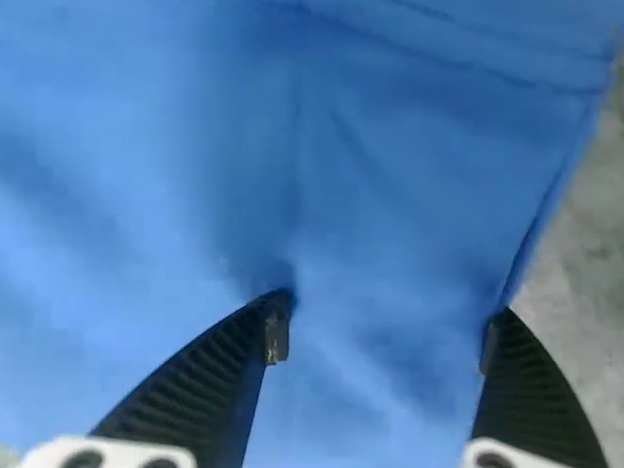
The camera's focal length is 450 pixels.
distance from camera to the blue shirt at (371, 171)? -> About 11.8 cm.
Give me the depth of the spot at pixel (458, 201). -> Roughly 11.7 cm from the viewpoint.
So how far is the spot at pixel (458, 201) from the blue shirt at (371, 171)? -> Best guess: 2.4 cm.
Report the depth value at the spot at pixel (504, 251). -> The spot at pixel (504, 251) sits about 12.1 cm away.
Estimate depth: the spot at pixel (106, 380). -> Roughly 15.6 cm from the viewpoint.
Which is the more faraway one, the spot at pixel (244, 217) or the spot at pixel (430, 123)? -> The spot at pixel (244, 217), I'd say.
Tell which is farther away: the spot at pixel (291, 52) or the spot at pixel (368, 451). -> That's the spot at pixel (368, 451).
